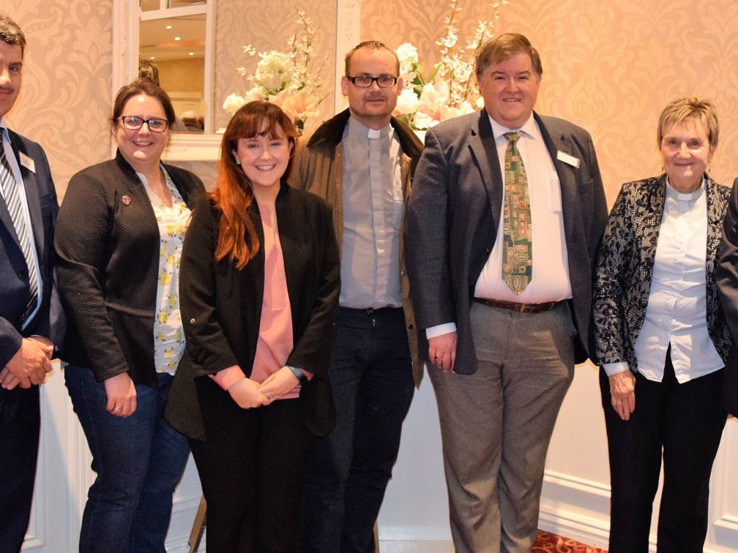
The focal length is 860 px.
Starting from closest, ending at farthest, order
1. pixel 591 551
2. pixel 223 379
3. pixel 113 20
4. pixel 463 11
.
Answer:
1. pixel 223 379
2. pixel 113 20
3. pixel 591 551
4. pixel 463 11

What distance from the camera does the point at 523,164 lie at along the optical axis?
2540 millimetres

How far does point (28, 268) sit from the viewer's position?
7.29ft

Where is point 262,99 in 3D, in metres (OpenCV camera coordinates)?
(-0.41, -0.69, 3.33)

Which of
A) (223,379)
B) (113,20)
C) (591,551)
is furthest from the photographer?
(591,551)

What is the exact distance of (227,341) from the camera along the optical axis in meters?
2.28

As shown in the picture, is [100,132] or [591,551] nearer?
[100,132]

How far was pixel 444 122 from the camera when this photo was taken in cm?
261

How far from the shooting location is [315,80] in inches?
141

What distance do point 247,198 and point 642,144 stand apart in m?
1.79

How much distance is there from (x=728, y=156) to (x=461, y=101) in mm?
1009

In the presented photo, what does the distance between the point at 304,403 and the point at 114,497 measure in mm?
576

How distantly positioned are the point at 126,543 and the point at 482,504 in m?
1.03

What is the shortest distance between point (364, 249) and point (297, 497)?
2.51 feet

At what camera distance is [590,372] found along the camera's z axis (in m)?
3.55

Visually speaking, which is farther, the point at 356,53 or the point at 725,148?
the point at 725,148

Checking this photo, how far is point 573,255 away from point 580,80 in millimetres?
1374

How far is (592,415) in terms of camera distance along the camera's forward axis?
3553 mm

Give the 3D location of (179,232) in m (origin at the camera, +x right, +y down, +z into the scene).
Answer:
(-0.53, -0.12, 2.43)

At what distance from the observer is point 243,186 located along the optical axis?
240 centimetres

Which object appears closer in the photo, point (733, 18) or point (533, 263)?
point (533, 263)

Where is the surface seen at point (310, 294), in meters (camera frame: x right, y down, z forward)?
(-0.16, 0.05, 2.40)

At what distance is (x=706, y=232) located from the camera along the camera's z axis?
247cm
